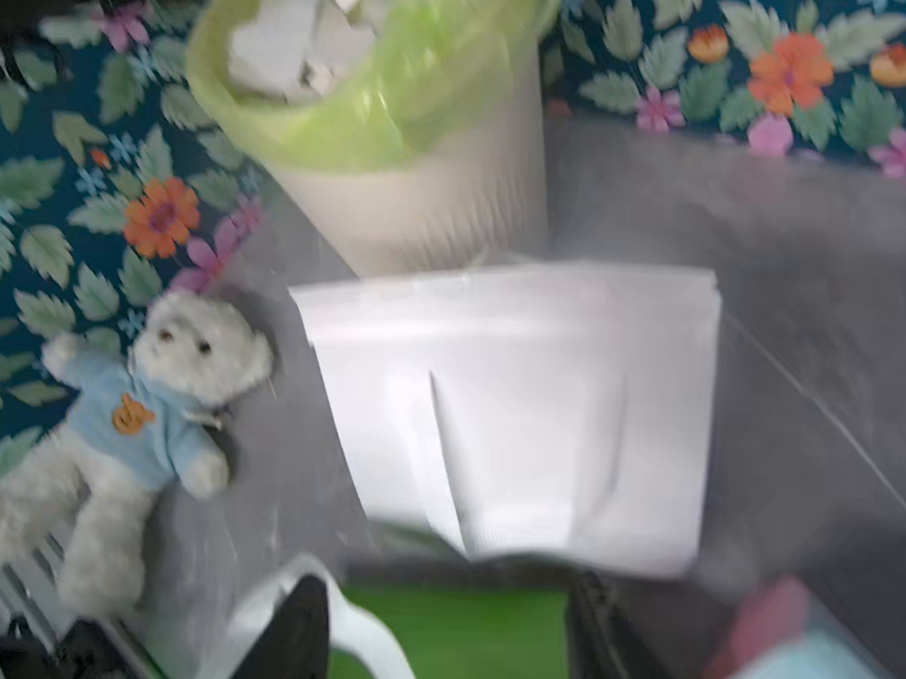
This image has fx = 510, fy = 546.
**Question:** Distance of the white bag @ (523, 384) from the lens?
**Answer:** 28.6 cm

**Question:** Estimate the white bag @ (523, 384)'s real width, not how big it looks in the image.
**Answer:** 21.5 cm

